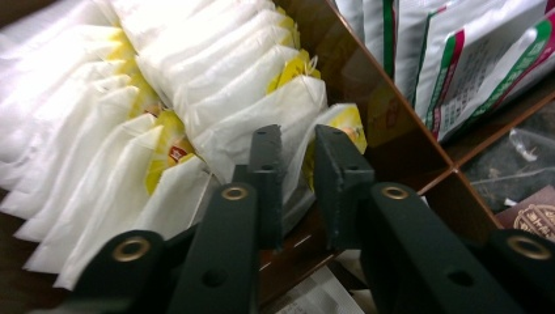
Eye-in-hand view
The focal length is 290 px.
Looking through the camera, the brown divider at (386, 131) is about 10.2 cm away.
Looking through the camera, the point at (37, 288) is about 8.4 cm away.
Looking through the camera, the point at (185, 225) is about 10.2 cm away.
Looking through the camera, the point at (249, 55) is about 10.4 cm away.
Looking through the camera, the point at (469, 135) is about 10.7 cm away.
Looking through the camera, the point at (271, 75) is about 10.7 cm away.
